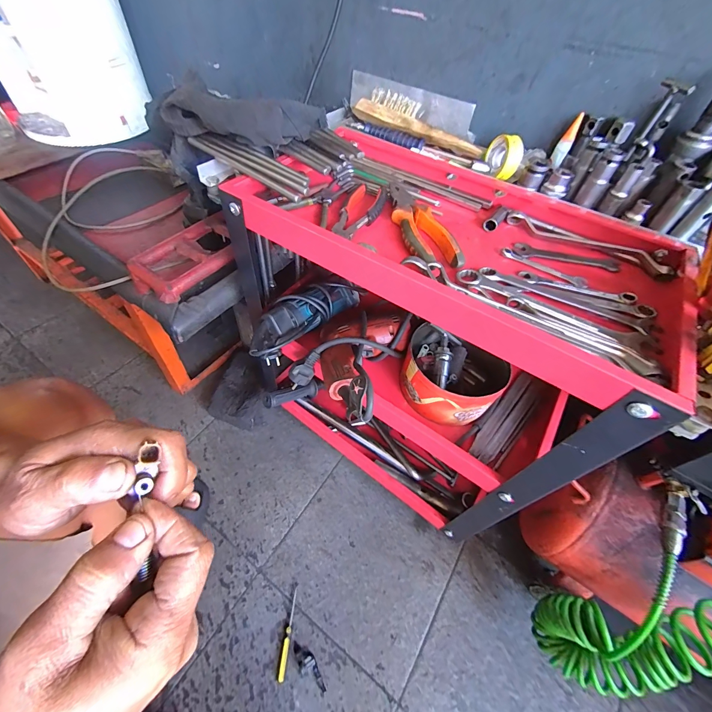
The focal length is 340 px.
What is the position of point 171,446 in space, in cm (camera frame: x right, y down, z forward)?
(-11.6, 5.5, 20.8)

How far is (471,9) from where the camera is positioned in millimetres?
417

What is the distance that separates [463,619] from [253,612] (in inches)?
14.54

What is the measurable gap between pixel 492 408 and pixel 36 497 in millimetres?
538

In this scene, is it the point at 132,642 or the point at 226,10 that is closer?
the point at 132,642

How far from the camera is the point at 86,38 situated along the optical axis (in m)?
0.611

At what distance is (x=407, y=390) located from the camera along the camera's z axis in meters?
0.539

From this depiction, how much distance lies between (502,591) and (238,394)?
0.660m

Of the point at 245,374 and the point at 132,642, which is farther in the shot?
the point at 245,374

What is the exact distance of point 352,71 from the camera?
534mm

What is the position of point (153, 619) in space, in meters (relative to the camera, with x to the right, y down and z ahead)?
(-0.096, 0.123, 0.161)

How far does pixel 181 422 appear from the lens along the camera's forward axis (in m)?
0.773

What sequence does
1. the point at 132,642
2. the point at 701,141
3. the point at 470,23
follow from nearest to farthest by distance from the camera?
1. the point at 132,642
2. the point at 701,141
3. the point at 470,23

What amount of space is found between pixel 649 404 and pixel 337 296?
1.377 feet

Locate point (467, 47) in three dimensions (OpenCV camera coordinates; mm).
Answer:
(151, -422, 445)

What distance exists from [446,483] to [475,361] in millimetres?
279

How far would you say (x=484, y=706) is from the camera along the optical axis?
0.564 metres

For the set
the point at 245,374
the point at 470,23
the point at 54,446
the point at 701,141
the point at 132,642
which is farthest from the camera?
the point at 245,374

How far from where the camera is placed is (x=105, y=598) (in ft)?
0.520

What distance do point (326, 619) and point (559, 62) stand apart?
893 mm

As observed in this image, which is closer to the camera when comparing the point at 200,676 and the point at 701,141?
the point at 701,141

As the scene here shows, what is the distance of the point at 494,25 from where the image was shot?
1.366 feet

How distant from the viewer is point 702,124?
361 mm
